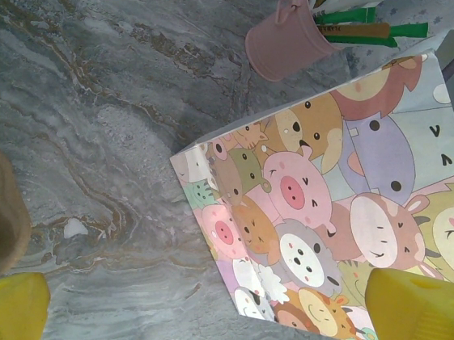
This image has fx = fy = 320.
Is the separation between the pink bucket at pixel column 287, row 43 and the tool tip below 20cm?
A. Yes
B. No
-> B.
